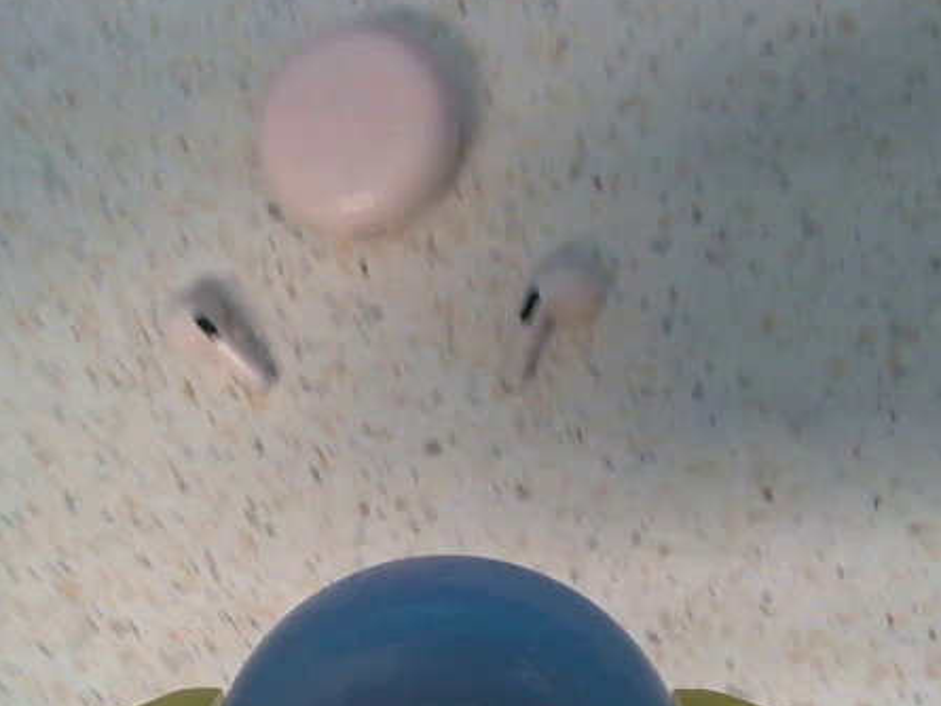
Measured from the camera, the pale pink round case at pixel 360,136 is 18.7 centimeters away.
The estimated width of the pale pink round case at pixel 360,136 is 4.7 centimeters.
